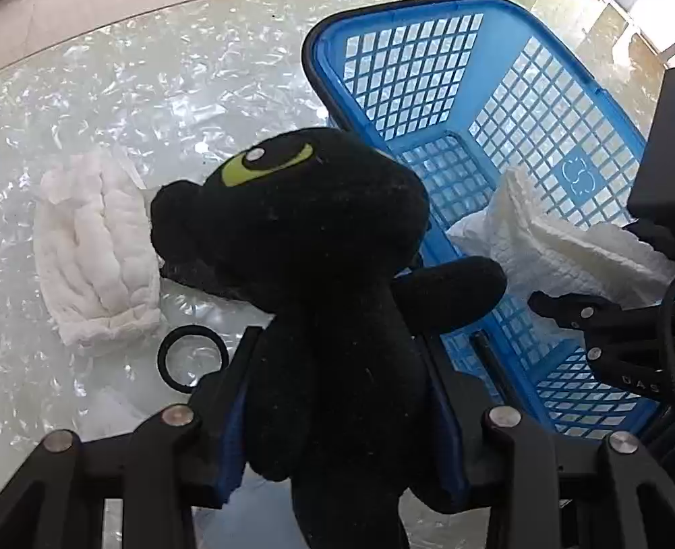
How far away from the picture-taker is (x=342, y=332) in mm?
97

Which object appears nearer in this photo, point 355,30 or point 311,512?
point 311,512

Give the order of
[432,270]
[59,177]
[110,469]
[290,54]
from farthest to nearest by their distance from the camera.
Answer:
[290,54] > [59,177] > [432,270] > [110,469]

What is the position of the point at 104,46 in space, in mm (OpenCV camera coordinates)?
(-241, -225, 325)

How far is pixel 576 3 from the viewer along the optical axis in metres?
0.457

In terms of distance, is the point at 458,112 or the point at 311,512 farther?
the point at 458,112

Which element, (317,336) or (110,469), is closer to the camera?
(110,469)

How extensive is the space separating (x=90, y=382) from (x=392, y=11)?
0.304m

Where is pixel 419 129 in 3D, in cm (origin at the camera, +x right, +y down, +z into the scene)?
(6.7, -11.6, 31.5)

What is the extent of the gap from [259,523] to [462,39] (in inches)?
13.66

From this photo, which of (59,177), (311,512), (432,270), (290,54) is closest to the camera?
(311,512)

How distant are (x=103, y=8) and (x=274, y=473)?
1.327 meters

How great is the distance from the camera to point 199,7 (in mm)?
354

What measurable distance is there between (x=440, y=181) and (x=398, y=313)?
23.7 cm

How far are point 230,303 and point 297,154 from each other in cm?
18.4

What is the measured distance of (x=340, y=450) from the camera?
0.089m

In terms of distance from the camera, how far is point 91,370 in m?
0.242

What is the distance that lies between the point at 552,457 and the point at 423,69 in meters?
0.255

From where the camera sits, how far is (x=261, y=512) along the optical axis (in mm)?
231

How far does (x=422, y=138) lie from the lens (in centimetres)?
32.0

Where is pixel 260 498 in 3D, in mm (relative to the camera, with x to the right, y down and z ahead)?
(-48, 144, 234)

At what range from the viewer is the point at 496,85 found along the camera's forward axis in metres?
0.273

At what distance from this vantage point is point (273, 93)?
32.8cm
